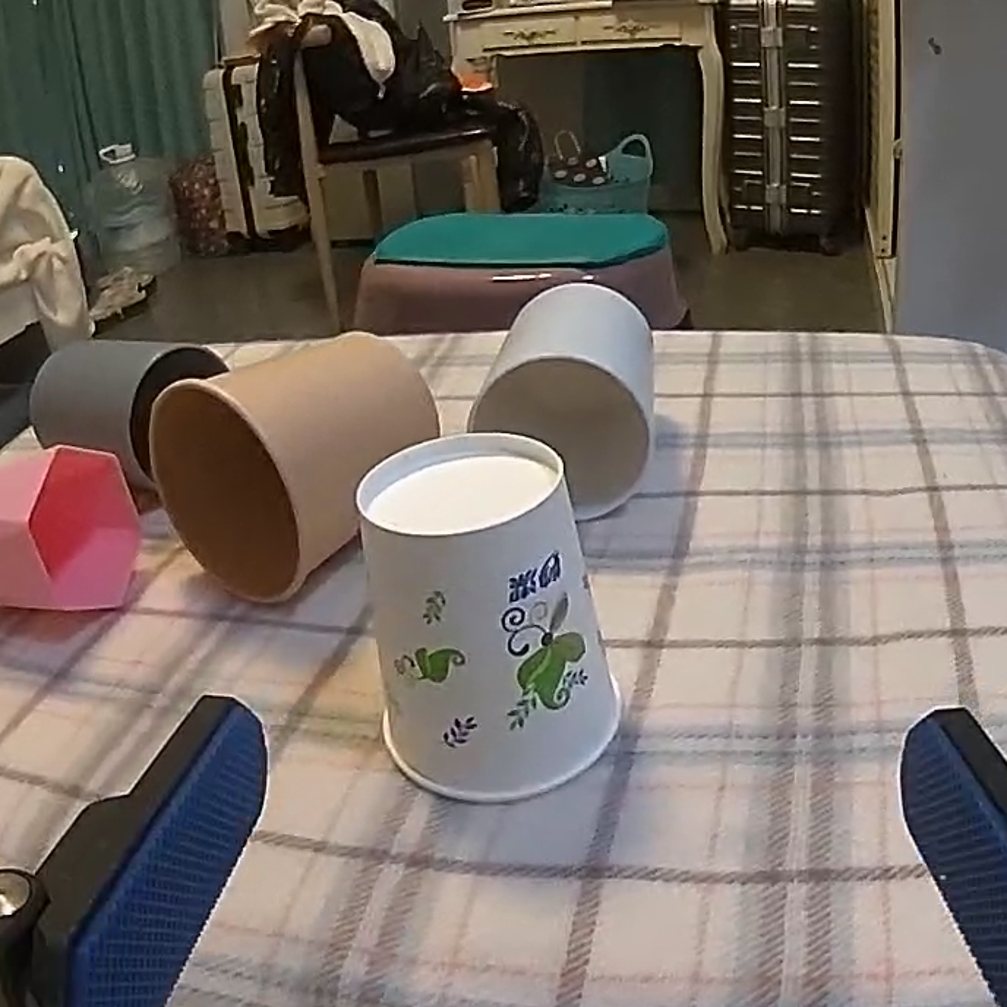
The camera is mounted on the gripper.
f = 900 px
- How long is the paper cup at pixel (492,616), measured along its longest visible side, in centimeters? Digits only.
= 10.3
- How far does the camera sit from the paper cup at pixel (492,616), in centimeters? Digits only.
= 21.7
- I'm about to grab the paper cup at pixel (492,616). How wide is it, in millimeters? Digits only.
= 58
